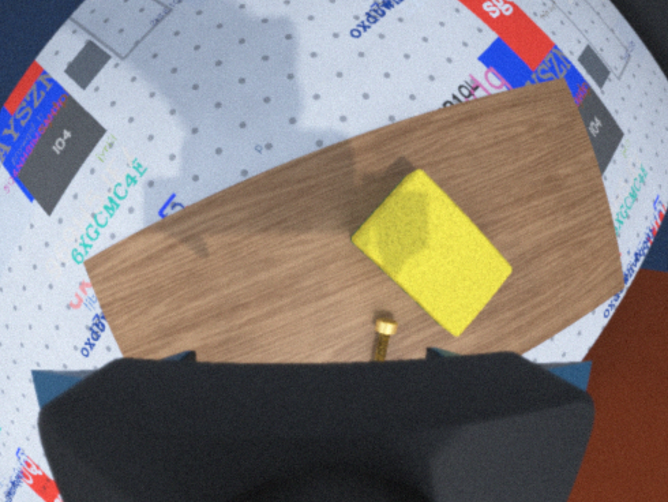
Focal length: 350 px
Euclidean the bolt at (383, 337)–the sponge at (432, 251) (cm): 7.0
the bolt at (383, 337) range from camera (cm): 24.0
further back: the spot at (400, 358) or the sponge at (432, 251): spot at (400, 358)
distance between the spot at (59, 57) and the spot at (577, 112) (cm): 47.4
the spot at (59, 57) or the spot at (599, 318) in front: spot at (59, 57)
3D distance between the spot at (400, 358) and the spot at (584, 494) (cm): 49.8
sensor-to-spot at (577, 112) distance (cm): 25.7
